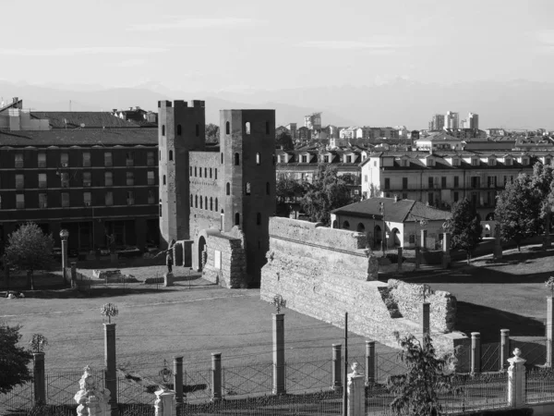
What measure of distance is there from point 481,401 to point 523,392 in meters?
1.46

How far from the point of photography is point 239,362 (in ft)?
136

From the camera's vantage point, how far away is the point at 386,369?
3956cm

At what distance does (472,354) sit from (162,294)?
28.2 metres

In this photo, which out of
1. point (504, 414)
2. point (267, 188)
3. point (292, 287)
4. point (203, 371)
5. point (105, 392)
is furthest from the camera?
point (267, 188)

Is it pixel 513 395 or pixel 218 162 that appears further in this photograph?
pixel 218 162

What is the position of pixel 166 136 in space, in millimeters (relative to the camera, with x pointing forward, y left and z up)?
(79062, 8883, 5761)

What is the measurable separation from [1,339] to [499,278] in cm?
4062

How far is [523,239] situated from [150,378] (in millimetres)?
47612

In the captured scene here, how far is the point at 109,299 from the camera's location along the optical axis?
6088cm

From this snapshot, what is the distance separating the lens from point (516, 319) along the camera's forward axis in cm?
5044

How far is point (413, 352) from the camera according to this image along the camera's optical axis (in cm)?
2742

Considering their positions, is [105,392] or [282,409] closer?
[105,392]

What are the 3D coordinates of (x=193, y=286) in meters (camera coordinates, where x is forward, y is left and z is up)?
(66.06, 5.62, -5.25)

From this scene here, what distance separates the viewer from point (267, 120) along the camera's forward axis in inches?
2707

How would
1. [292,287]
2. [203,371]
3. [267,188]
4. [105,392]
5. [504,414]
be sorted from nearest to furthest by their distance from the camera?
1. [105,392]
2. [504,414]
3. [203,371]
4. [292,287]
5. [267,188]

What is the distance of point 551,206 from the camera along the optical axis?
246ft

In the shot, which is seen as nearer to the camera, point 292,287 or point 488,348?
point 488,348

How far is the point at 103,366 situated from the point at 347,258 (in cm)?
1506

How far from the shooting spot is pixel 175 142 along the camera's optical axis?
7856 cm

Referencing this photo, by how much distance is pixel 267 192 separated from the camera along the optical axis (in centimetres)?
6900

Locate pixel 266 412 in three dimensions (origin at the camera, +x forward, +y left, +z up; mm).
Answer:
(33656, 364, -7009)

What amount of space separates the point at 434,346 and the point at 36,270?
3545cm
